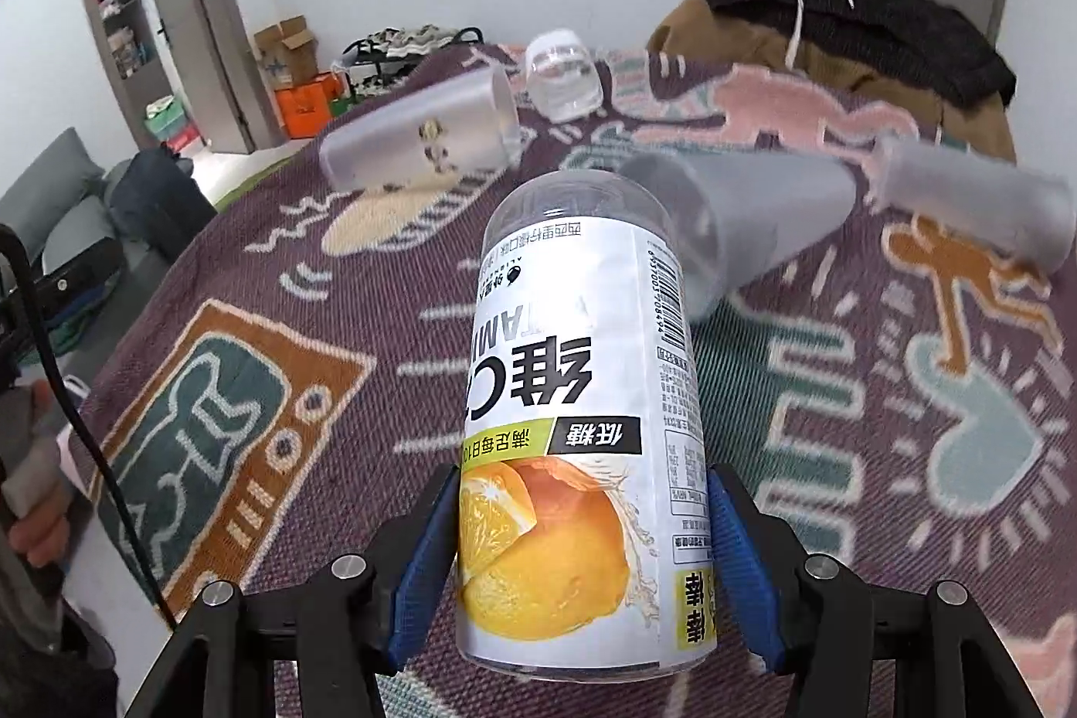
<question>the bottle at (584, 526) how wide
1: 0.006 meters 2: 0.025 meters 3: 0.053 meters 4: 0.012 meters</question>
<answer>3</answer>
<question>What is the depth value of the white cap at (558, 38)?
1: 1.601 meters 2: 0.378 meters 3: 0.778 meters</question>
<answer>2</answer>
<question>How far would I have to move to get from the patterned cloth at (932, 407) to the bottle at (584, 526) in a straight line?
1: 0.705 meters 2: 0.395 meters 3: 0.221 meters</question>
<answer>3</answer>
